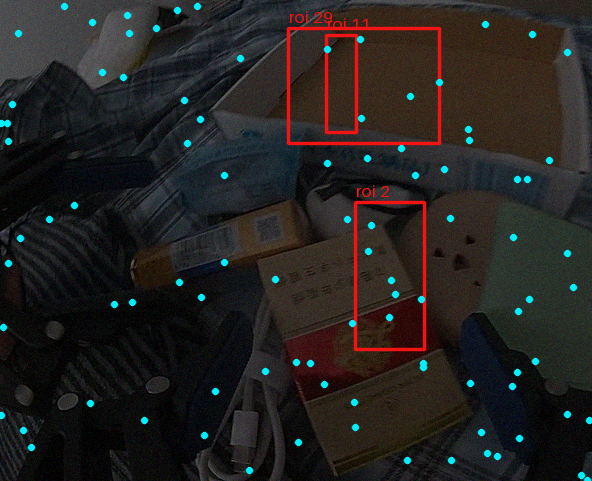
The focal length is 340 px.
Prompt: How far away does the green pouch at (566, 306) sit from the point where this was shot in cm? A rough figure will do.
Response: 10

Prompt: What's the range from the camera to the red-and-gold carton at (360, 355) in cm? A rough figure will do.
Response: 12

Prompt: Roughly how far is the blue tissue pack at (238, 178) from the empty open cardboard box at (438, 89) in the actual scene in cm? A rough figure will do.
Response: 17

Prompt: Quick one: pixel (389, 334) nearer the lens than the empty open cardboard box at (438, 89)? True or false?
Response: true

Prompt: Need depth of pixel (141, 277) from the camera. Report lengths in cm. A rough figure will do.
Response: 15

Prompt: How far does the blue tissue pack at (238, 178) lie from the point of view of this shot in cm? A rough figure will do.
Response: 18

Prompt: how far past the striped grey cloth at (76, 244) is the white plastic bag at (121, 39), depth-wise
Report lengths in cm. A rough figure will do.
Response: 16

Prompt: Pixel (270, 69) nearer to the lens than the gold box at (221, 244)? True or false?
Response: false

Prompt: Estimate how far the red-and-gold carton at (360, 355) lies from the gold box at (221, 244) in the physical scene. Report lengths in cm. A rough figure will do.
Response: 7

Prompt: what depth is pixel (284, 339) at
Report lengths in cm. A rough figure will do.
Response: 12

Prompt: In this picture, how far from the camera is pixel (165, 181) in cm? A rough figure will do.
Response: 29

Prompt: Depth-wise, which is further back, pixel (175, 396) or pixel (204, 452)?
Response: pixel (204, 452)

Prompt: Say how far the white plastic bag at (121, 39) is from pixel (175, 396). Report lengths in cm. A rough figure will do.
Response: 49

